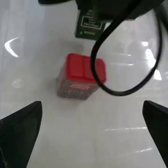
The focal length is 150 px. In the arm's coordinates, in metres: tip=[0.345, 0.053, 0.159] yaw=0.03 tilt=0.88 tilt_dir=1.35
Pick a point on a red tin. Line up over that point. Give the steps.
Red tin: at (78, 75)
Spot straight below the gripper: (58, 139)
Offset right in the picture ≈ 0.011 m
Offset up in the picture ≈ 0.081 m
Picture right, in the arm's axes = (cos(yaw), sin(yaw)) = (cos(0.03), sin(0.03)) = (1.000, 0.030)
Picture up, in the arm's axes = (-sin(yaw), cos(yaw)) = (-0.030, 1.000)
Move = offset right × picture right + offset up × picture up = 0.011 × (1.000, 0.030) + 0.081 × (-0.030, 1.000) = (0.009, 0.081) m
New position = tip + move = (0.345, 0.053) + (0.009, 0.081) = (0.354, 0.134) m
Distance to move = √(0.009² + 0.081²) = 0.081 m
Lined up already (within 0.02 m)? 0.081 ≥ 0.02, so no
